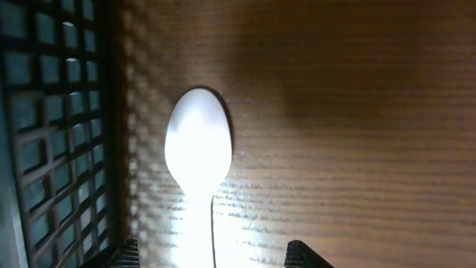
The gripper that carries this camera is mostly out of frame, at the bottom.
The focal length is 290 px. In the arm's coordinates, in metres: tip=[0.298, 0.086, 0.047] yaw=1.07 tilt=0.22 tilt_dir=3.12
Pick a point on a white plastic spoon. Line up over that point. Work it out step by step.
White plastic spoon: at (199, 149)
Where the gripper would land: (221, 195)
Offset right in the image: about -0.012 m
Offset up in the image: about 0.026 m
Image right, in the arm's axes = (cos(yaw), sin(yaw)) = (cos(1.07), sin(1.07)) = (0.480, 0.877)
Image up, in the arm's axes = (-sin(yaw), cos(yaw)) = (-0.877, 0.480)
Move = offset right * image right + offset up * image up = -0.012 * (0.480, 0.877) + 0.026 * (-0.877, 0.480) = (-0.029, 0.002) m
New position = tip + move = (0.298, 0.086) + (-0.029, 0.002) = (0.269, 0.088) m
Length of the move = sqrt((-0.029)^2 + 0.002^2) = 0.029 m
Already lined up (within 0.02 m)? 0.029 >= 0.02, so no
